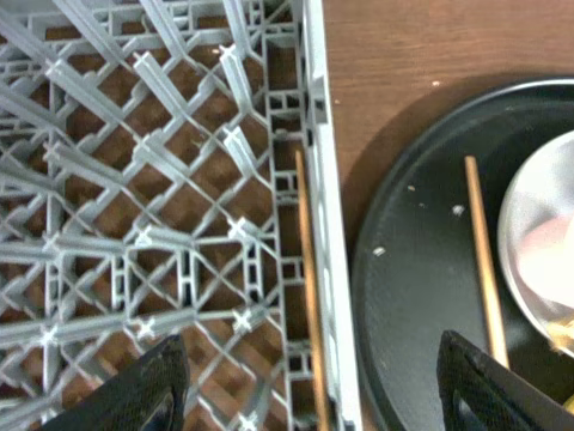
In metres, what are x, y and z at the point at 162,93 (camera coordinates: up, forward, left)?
(0.085, 0.279, 0.087)

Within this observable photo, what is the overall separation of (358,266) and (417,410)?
0.379 ft

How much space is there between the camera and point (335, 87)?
0.331 meters

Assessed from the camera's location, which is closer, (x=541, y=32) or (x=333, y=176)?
(x=333, y=176)

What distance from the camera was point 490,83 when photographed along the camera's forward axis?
1.062 feet

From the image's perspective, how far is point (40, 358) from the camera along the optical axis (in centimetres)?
30.0

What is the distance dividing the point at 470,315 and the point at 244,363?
0.177 metres

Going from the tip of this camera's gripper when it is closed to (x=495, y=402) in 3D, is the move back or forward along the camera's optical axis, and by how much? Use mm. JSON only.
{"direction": "back", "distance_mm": 32}

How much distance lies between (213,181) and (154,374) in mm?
246

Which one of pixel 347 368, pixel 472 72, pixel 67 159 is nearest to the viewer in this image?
pixel 347 368

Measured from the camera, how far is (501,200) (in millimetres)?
303

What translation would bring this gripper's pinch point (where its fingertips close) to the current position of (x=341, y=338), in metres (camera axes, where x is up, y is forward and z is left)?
(-0.030, 0.105, -0.022)

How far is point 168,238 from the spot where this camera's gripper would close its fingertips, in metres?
0.181

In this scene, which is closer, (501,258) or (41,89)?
(501,258)

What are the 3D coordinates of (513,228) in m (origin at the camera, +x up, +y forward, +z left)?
(-0.010, 0.288, -0.176)

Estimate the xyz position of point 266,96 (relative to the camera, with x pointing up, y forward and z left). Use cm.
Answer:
(9.6, 31.4, 1.6)

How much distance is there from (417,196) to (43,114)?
0.300m

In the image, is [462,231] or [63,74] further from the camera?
[462,231]

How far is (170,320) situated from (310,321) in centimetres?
9.6

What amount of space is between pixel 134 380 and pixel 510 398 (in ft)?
0.213

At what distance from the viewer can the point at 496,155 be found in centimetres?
30.8

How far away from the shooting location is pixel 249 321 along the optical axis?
28.5 cm

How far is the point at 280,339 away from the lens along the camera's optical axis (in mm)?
291

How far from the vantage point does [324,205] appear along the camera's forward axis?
218mm

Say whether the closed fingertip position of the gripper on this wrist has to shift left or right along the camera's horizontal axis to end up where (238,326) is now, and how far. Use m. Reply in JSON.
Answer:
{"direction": "left", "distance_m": 0.041}

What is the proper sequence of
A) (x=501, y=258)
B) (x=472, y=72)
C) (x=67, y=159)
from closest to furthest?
(x=67, y=159)
(x=501, y=258)
(x=472, y=72)

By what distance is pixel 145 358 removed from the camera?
8.0 centimetres
